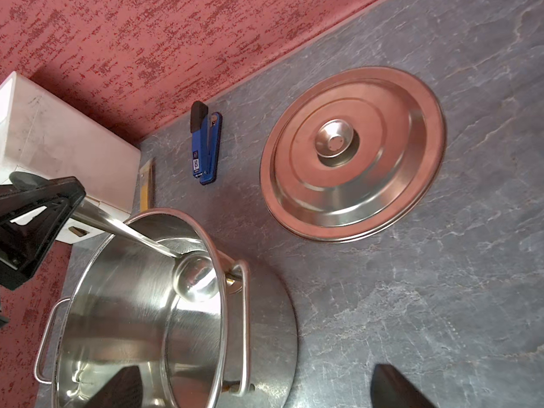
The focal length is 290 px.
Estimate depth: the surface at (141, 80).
637 mm
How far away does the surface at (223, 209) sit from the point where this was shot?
520 mm
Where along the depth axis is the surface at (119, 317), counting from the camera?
405 mm
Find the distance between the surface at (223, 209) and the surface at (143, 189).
247 mm
